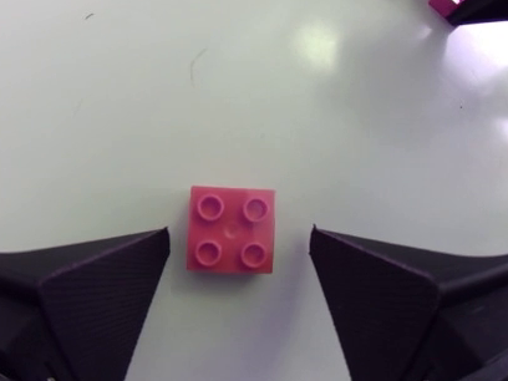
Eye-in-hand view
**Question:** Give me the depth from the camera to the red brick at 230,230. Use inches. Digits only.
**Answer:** 4

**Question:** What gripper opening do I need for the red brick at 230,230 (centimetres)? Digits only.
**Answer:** 3

